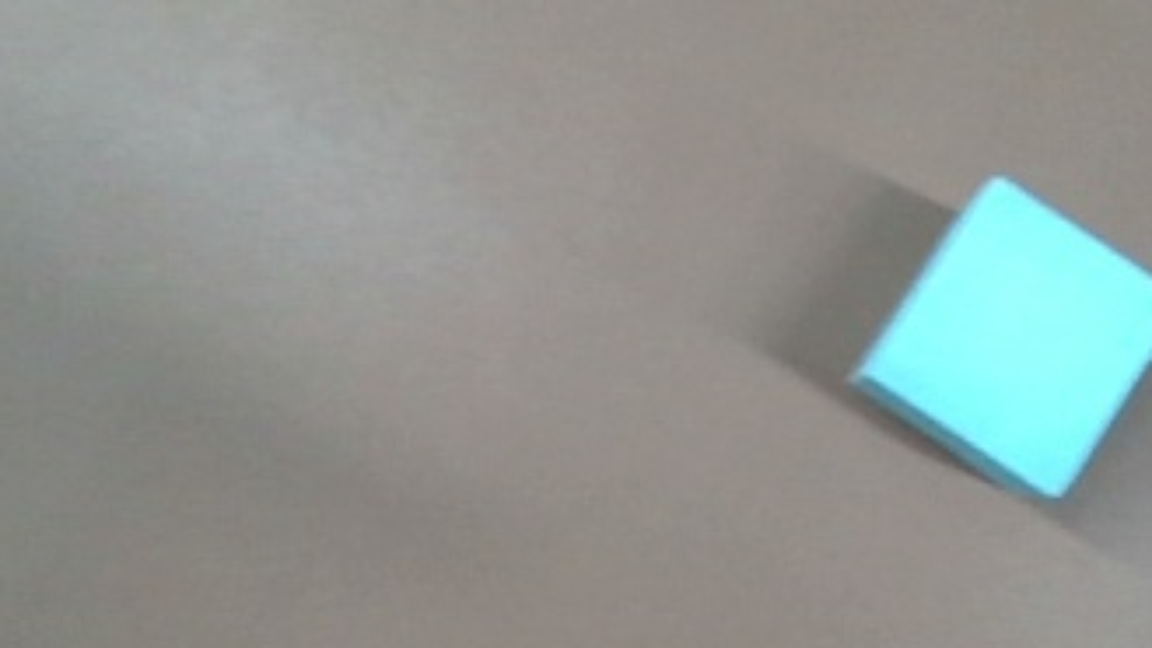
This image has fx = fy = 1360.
How far is the light blue block from where the picture was taken? (Unit: meters)
Answer: 0.346
0.03 m: is the light blue block wider than that?
Answer: yes
